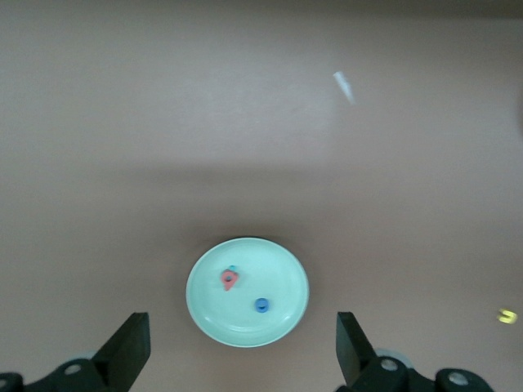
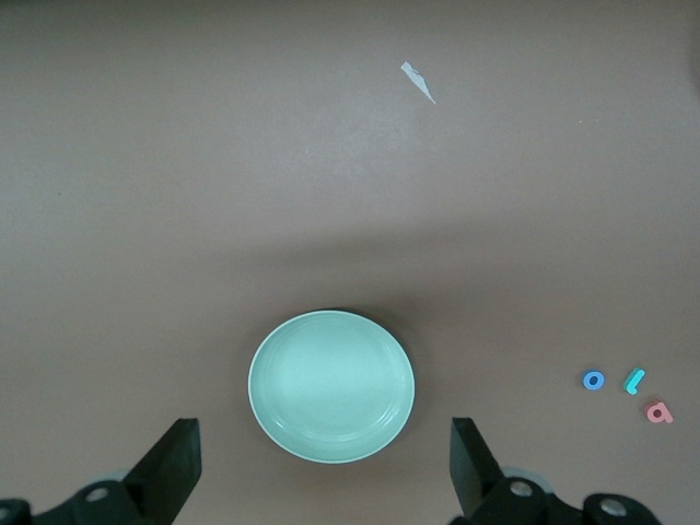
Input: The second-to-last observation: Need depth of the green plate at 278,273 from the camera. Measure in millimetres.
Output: 540
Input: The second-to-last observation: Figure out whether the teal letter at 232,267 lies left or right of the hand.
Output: left
